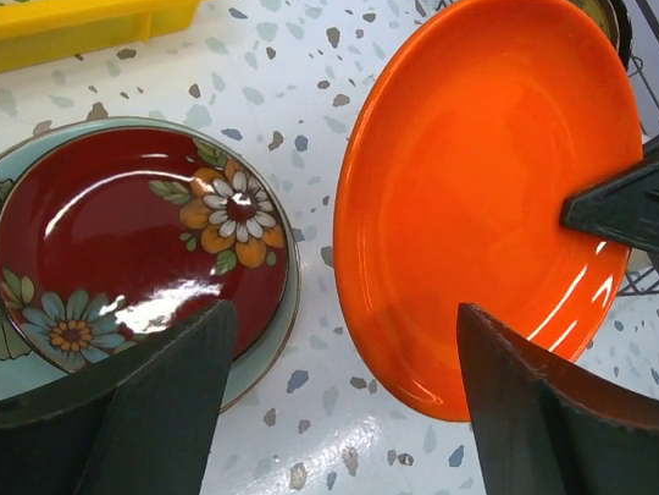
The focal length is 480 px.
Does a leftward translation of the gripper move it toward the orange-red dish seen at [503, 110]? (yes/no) no
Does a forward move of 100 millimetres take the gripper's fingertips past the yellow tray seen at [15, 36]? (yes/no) no
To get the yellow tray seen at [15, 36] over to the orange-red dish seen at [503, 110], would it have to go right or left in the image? right
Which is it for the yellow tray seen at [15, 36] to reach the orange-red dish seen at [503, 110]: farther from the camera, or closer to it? closer
